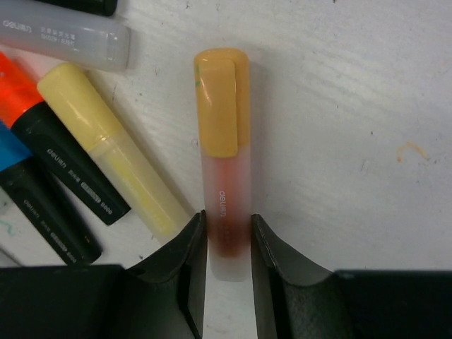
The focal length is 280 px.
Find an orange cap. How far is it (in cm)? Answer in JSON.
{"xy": [19, 95], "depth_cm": 13.9}
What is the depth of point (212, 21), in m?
0.131
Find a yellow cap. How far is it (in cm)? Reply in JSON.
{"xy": [222, 68], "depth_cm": 10.9}
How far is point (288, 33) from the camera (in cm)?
12.9
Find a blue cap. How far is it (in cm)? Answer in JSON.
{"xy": [15, 152], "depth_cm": 15.2}
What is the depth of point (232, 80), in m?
0.111
